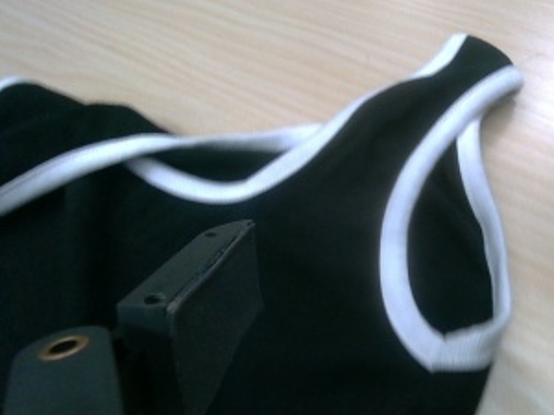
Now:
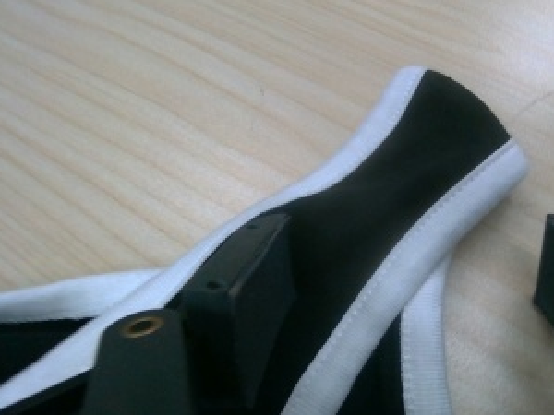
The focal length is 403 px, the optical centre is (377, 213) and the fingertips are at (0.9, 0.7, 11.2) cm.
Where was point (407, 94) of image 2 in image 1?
[456, 48]
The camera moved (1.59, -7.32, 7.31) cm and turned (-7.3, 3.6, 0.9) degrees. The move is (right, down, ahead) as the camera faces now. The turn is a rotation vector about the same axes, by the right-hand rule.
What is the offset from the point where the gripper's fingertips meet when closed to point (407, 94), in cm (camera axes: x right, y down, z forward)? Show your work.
Match in image 1: (456, 48)
Lens distortion: small
Corrected for the turn = (456, 48) rotated by (7.3, -3.6, -0.9) degrees = (431, -15)
Shift in y = -15 − 94 = -109 px
Pixels from centre = -15 − 213 = -228 px
Depth = (focal length × move down − pixels from centre × move ahead) ÷ shift = (403 × (-7.32) − (-228) × 7.31) ÷ (-109) = (-2949.96 − (-1666.68)) ÷ (-109) = -1283.28 ÷ (-109) = 11.8 cm
Right of the camera = (x − centre x) × depth ÷ focal length = (407 − 377) × 11.8 ÷ 403 = 0.9 cm
Down from the camera = (y − centre y) × depth ÷ focal length = (94 − 213) × 11.8 ÷ 403 = -3.5 cm
Offset = (right, down, depth) − fingertips = (0.9, -3.5, 11.8) − (0.9, 0.7, 11.2) = (0.0, -4.2, 0.6) cm
Between the fingers? no
